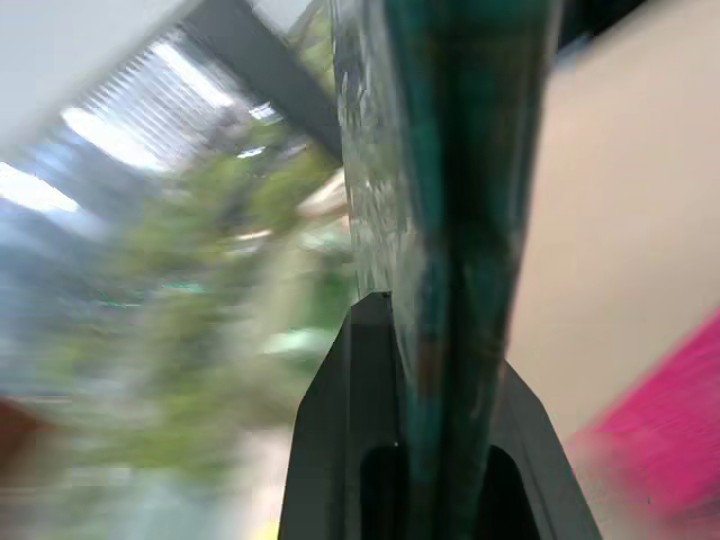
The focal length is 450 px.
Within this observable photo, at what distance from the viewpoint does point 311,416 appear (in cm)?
6.4

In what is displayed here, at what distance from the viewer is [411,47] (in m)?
0.05

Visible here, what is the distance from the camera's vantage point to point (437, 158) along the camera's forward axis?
0.05 metres

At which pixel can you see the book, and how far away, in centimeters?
(450, 169), 5.3 centimeters

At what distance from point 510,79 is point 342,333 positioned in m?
0.04

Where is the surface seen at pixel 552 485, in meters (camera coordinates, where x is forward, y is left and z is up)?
(0.060, -0.026, -0.029)

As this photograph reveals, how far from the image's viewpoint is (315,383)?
0.07 m

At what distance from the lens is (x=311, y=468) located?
5.9 cm

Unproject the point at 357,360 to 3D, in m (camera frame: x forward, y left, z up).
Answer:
(0.069, 0.000, -0.014)

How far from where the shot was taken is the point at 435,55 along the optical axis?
49 millimetres

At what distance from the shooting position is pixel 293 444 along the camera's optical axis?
0.06 m

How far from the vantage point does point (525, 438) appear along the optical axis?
0.212 ft
